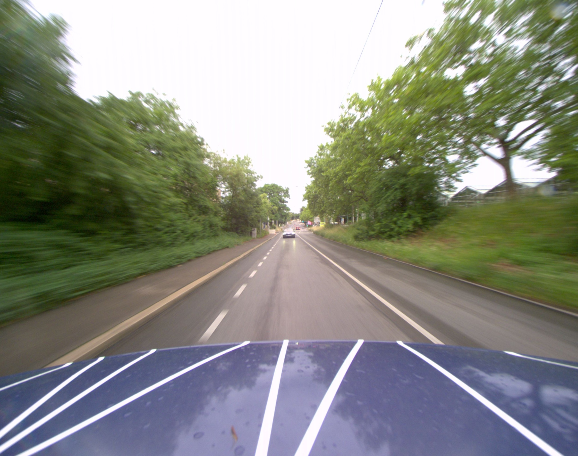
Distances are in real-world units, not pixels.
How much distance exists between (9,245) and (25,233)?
1315mm

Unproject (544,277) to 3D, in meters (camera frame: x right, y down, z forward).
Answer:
(6.20, 1.19, 5.43)

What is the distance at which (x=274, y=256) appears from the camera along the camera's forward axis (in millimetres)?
12530

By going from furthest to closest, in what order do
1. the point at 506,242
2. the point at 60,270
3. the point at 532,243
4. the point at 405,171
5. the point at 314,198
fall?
the point at 314,198
the point at 405,171
the point at 506,242
the point at 532,243
the point at 60,270

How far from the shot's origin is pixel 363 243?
1662cm

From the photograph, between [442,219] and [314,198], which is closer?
[442,219]

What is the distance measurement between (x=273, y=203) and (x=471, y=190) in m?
42.6

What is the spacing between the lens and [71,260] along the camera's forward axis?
5.20m

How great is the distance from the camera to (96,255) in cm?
576

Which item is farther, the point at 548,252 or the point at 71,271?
the point at 548,252

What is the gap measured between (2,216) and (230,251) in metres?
9.40

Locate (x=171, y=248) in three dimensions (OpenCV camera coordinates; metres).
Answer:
(-4.98, 0.88, 9.31)

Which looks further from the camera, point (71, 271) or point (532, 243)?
point (532, 243)

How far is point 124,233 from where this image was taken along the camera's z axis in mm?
6773

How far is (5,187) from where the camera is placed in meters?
5.69

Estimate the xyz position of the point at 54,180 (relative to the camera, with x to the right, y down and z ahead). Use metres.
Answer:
(-5.42, -1.09, 5.04)

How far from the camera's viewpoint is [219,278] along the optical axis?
297 inches

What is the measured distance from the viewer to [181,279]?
6.76m

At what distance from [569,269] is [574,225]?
2970 mm

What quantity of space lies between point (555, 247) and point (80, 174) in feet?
41.4

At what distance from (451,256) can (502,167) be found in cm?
725

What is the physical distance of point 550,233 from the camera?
7542 millimetres

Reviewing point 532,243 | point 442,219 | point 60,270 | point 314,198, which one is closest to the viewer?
point 60,270
